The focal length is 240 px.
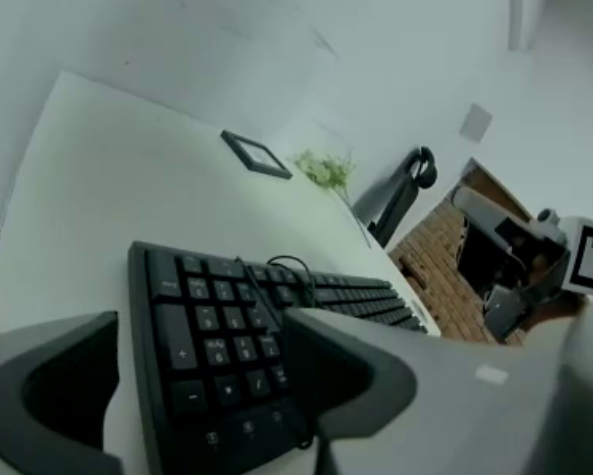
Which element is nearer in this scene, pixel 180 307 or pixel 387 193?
pixel 180 307

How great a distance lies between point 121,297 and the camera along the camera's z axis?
4.92 inches

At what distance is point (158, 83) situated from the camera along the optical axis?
1.003ft

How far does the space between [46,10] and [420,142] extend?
4.753ft

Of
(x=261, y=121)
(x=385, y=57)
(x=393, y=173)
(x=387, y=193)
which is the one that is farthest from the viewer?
(x=387, y=193)

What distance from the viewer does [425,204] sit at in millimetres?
1667

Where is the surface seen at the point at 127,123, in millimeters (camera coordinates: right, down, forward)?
(-214, -150, 237)

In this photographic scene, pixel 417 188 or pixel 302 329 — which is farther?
pixel 417 188

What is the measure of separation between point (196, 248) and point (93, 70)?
0.336 meters

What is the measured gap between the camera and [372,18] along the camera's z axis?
45.8cm

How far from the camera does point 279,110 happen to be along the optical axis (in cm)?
51.9

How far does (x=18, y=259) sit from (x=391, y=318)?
1.141 feet

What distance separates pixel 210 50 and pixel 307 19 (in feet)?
0.706

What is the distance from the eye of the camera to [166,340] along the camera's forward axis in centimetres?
10.1

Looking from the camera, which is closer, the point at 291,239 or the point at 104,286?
the point at 104,286

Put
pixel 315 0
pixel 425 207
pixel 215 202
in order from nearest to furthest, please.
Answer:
pixel 215 202, pixel 315 0, pixel 425 207

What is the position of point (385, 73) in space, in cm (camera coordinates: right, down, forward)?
(29.6, -46.4, 64.1)

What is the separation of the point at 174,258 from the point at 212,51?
1.280 ft

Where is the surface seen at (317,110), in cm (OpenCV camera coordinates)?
(6.9, -32.6, 59.2)

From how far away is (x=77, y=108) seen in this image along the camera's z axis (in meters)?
0.176

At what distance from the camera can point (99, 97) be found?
0.718 feet

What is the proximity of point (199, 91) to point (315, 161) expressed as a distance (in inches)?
15.59

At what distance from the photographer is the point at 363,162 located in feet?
3.202
